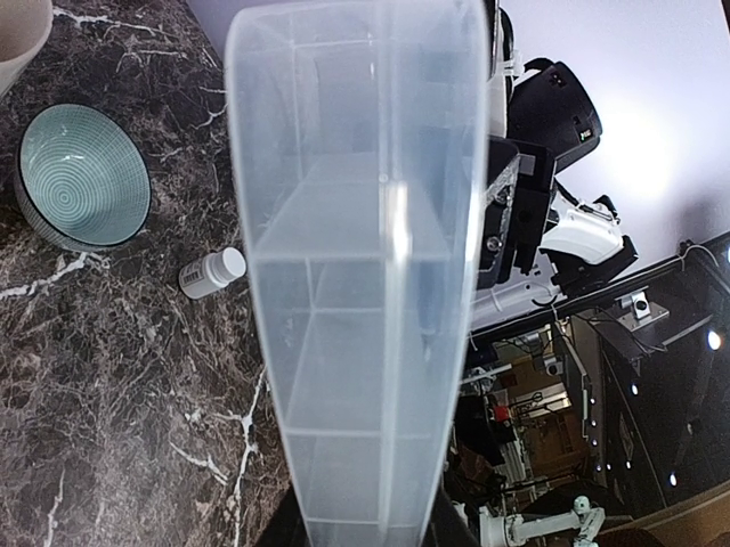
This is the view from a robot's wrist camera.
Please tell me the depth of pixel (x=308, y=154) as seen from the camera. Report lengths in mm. 44 millimeters
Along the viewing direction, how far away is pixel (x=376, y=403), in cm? 5 centimeters
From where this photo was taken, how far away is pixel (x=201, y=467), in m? 0.28 meters
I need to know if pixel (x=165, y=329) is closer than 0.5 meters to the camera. Yes
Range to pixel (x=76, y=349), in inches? 9 inches
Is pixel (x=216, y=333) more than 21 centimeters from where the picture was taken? Yes
